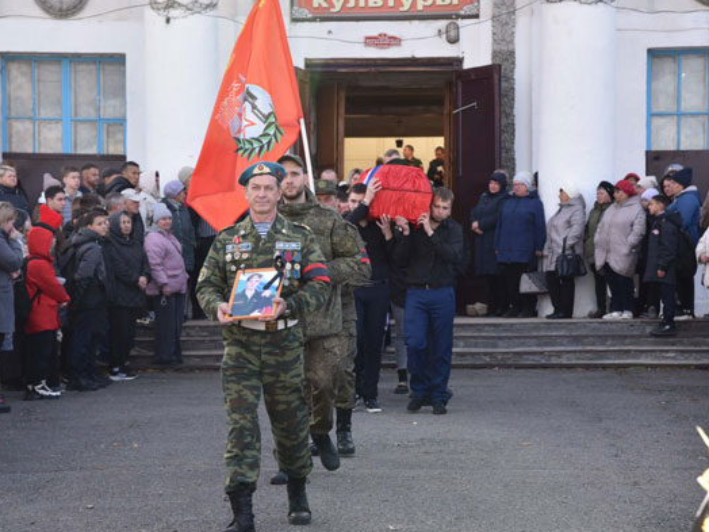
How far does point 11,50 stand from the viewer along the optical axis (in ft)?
61.5

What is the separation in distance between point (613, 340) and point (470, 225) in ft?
10.4

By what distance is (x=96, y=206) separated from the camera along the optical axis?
13.8m

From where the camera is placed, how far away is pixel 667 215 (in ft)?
51.2

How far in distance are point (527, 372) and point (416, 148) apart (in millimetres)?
11744

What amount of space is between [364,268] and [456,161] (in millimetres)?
9850

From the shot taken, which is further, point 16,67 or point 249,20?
point 16,67

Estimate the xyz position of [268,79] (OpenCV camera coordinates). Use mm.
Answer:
(-732, -1591, 11816)

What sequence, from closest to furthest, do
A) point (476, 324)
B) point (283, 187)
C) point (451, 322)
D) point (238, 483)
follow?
point (238, 483), point (283, 187), point (451, 322), point (476, 324)

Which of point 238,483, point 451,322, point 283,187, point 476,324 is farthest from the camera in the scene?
point 476,324

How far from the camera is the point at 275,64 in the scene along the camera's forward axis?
1186 cm

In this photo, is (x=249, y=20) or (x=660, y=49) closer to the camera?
(x=249, y=20)

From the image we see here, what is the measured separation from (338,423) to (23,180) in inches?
417

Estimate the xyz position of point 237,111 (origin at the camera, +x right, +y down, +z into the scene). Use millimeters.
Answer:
(-990, -1304, 11716)

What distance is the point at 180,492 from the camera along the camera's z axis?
829 centimetres

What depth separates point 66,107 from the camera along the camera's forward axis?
1916 cm

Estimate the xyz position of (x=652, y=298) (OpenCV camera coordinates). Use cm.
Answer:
(350, 38, 1632)

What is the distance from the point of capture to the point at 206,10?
58.5ft

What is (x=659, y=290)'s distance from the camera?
1631 centimetres

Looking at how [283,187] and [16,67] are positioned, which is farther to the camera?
[16,67]

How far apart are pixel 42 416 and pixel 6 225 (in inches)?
70.9

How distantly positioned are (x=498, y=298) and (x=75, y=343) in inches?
245

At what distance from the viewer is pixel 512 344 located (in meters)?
16.0
